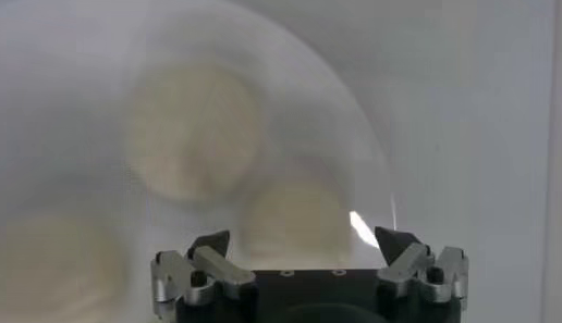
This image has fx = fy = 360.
### between pixel (x=291, y=284) and pixel (x=346, y=212) which is further from camera
Reply in plain English.
In terms of distance to the camera, between pixel (x=291, y=284) and pixel (x=346, y=212) the larger belongs to pixel (x=346, y=212).

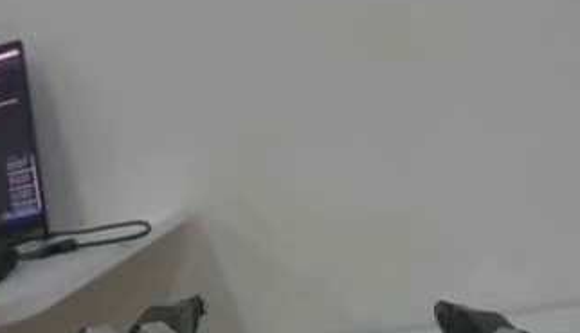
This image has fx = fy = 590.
### between pixel (x=453, y=69) and pixel (x=45, y=13) which is further from camera
Reply in plain English.
In terms of distance to the camera, between pixel (x=453, y=69) and pixel (x=45, y=13) the larger belongs to pixel (x=45, y=13).

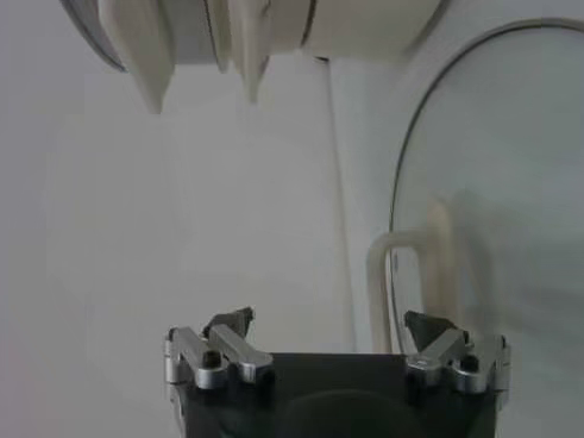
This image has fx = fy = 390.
### between pixel (x=468, y=91) and pixel (x=219, y=223) which is further from camera
Reply in plain English.
In terms of distance to the camera, between pixel (x=468, y=91) and pixel (x=219, y=223) the larger belongs to pixel (x=219, y=223).

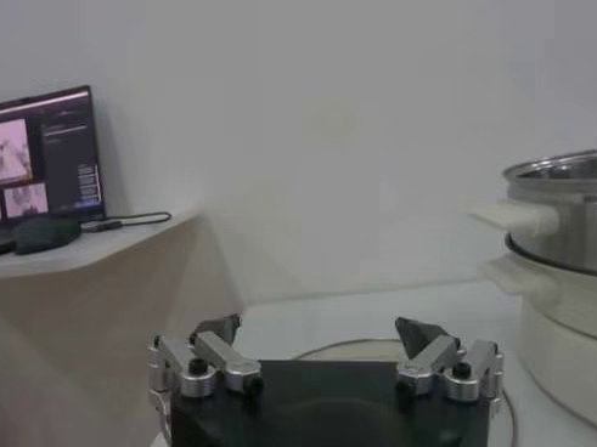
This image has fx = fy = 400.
### between pixel (x=116, y=258) and pixel (x=561, y=400) which is further from camera
Reply in plain English.
In terms of distance to the camera, between pixel (x=116, y=258) and pixel (x=561, y=400) the larger belongs to pixel (x=116, y=258).

